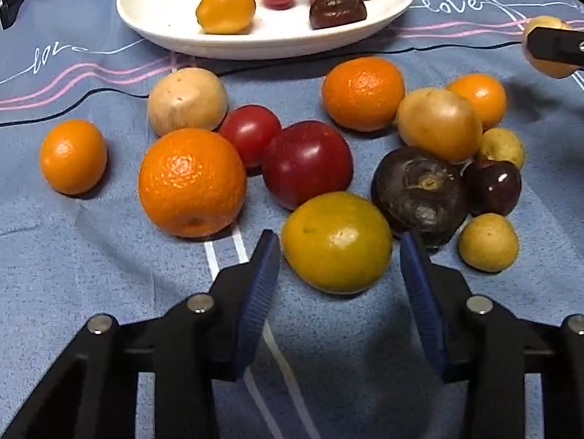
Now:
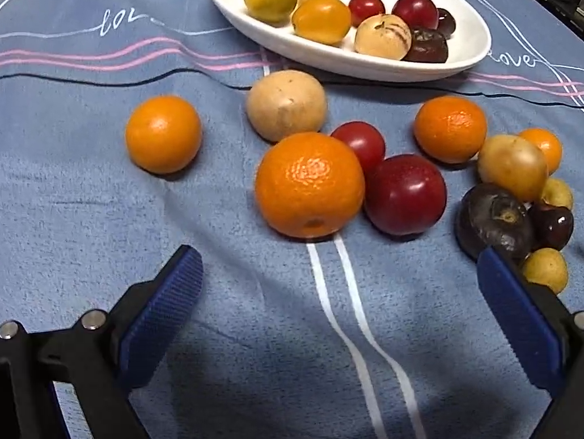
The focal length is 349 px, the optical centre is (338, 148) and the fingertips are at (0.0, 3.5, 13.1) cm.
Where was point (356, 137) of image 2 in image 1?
[246, 123]
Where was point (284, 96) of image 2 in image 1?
[173, 97]
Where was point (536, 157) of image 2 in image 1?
[459, 109]
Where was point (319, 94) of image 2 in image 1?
[211, 86]
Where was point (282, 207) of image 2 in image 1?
[156, 210]
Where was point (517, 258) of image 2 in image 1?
[441, 231]
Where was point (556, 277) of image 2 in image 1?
[497, 249]
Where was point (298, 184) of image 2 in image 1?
[159, 185]
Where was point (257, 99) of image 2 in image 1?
[151, 105]
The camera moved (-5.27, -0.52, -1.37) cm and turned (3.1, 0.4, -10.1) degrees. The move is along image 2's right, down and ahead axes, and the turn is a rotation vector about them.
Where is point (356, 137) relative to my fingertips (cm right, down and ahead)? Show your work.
Same point in image 1: (246, 123)
Lens distortion: small
With the camera's turn undone = (246, 123) rotated by (-3.1, -0.4, 10.1) degrees = (248, 126)
Parallax in x = 248 - 356 = -108 px
Pixels from centre = 248 - 338 = -90 px
Depth = (focal length * move right - pixels from centre * move ahead) / parallax = (349 * (-5.27) - (-90) * (-1.37)) / (-108) = (-1839.23 - 123.3) / (-108) = -1962.53 / (-108) = 18.2 cm
Right of the camera = (x - centre x) * depth / focal length = (356 - 338) * 18.2 / 349 = 0.9 cm
Down from the camera = (y - centre y) * depth / focal length = (137 - 148) * 18.2 / 349 = -0.6 cm
Offset = (right, down, depth) - fingertips = (0.9, -0.6, 18.2) - (0.0, 3.5, 13.1) = (0.9, -4.1, 5.1) cm
Between the fingers? no
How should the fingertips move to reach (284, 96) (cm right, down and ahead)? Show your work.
Same point in image 1: (173, 97)
Lens distortion: too large to triangulate
Depth: about 17.8 cm
Right of the camera = (x - centre x) * depth / focal length = (284 - 338) * 17.8 / 349 = -2.8 cm
Down from the camera = (y - centre y) * depth / focal length = (96 - 148) * 17.8 / 349 = -2.7 cm
Offset = (right, down, depth) - fingertips = (-2.8, -2.7, 17.8) - (0.0, 3.5, 13.1) = (-2.8, -6.2, 4.7) cm
Between the fingers? no
